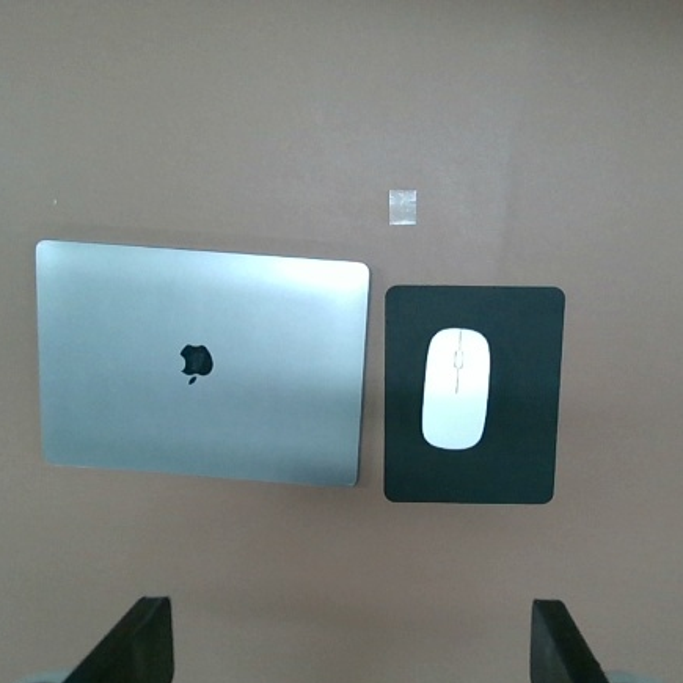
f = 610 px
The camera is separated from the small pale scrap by 0.542 metres.
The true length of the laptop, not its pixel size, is 0.305 metres.
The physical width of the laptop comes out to 0.210 metres.
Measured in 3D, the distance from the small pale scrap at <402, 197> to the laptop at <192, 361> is 0.244 metres.
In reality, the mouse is 0.059 metres wide.
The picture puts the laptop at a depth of 0.564 metres.
